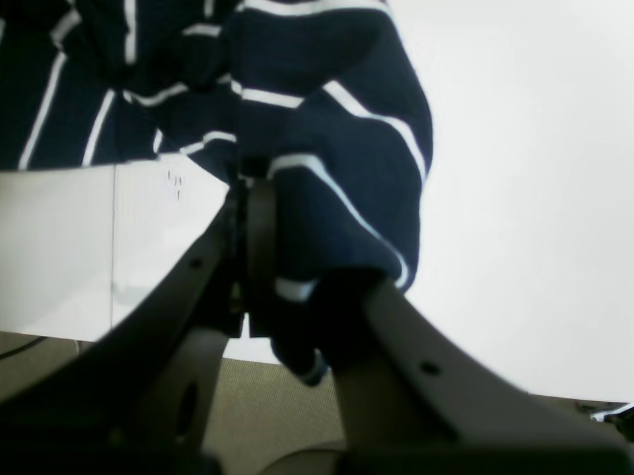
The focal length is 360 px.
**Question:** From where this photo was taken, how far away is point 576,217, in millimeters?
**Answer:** Point 576,217 sits about 247mm away.

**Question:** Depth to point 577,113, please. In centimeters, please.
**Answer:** Roughly 21.8cm.

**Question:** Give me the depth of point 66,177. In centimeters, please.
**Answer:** It's about 18.8cm away.

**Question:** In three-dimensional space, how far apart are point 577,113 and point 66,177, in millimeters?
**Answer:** It comes to 289mm.

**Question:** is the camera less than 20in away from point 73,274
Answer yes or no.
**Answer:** yes

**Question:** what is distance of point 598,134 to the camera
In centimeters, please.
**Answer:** 22.6cm or so.

